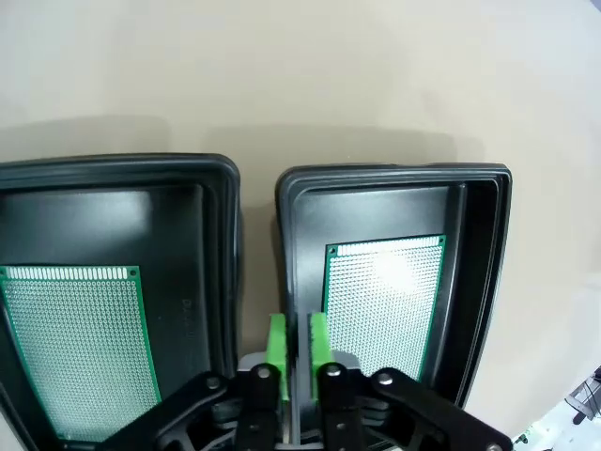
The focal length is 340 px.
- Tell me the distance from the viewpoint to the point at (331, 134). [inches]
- Roughly 6.3 inches.
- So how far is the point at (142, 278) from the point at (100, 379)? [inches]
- Close to 2.6 inches.
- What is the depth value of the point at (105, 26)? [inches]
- Depth: 4.4 inches.
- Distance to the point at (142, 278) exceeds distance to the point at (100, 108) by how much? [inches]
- Roughly 0.9 inches.
